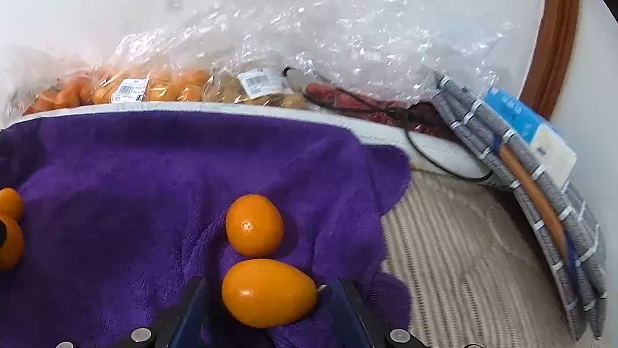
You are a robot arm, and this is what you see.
- If I poke the towel at x=128, y=196 on its left side, will it slide toward the centre of the photo?
= yes
- Which side should I shove the towel at x=128, y=196 from, left or right, so it slides out of the frame across the closer side edge?
= right
